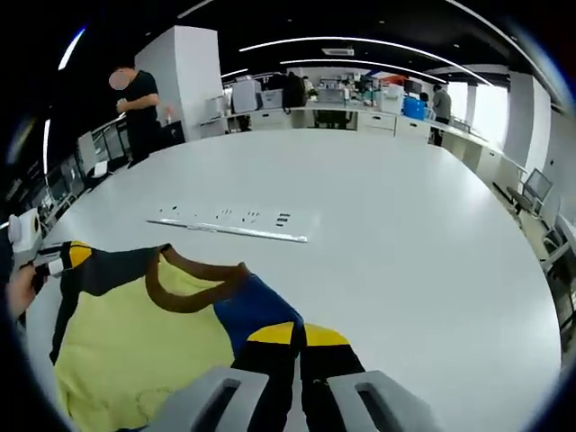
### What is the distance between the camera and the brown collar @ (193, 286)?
About 161 millimetres.

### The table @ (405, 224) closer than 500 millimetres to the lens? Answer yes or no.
Yes.

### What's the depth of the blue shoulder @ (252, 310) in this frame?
About 133 millimetres.

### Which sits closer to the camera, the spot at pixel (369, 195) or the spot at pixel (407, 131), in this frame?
The spot at pixel (369, 195).

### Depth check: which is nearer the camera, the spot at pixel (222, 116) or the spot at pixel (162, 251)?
The spot at pixel (162, 251).

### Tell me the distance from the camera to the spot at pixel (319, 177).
About 303 millimetres.

